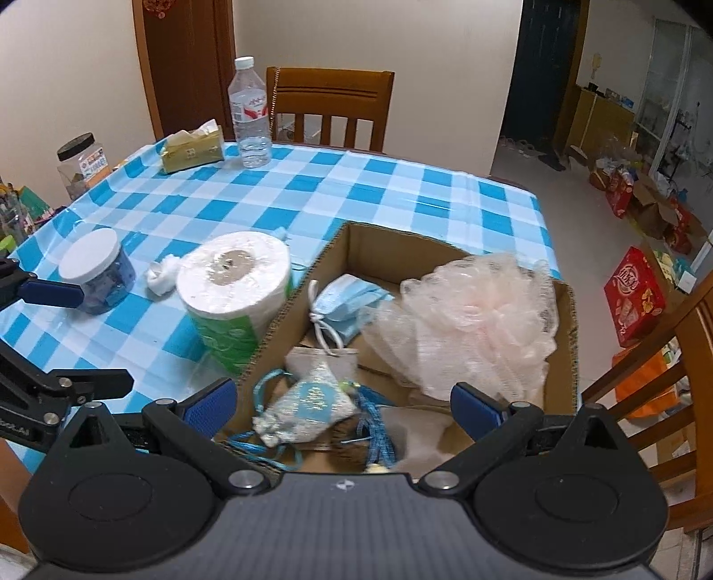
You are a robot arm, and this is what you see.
Question: depth from camera for the spot at pixel x=467, y=334
A. 21.5 centimeters
B. 55.6 centimeters
C. 89.4 centimeters
D. 34.6 centimeters
Answer: A. 21.5 centimeters

Question: I'm trying to figure out how much farther back the spot at pixel x=625, y=316 is than the spot at pixel x=303, y=180. Any idea?
A. 67.5 centimeters
B. 44.0 centimeters
Answer: A. 67.5 centimeters

Question: I'd like to know the distance between the spot at pixel x=303, y=180 and the spot at pixel x=175, y=115.
A. 217.8 centimeters
B. 977.6 centimeters
C. 102.8 centimeters
D. 461.5 centimeters
Answer: A. 217.8 centimeters

Question: which one closer to camera, the spot at pixel x=569, y=166 or the spot at pixel x=364, y=359?
A. the spot at pixel x=364, y=359
B. the spot at pixel x=569, y=166
Answer: A. the spot at pixel x=364, y=359

Question: camera distance: the spot at pixel x=175, y=115 less than the spot at pixel x=506, y=299?
A. Yes
B. No
Answer: B. No

Question: Could you tell me how far apart the spot at pixel x=506, y=299 and the spot at pixel x=467, y=334 really are?
A. 3.9 centimeters
B. 6.5 centimeters
Answer: A. 3.9 centimeters

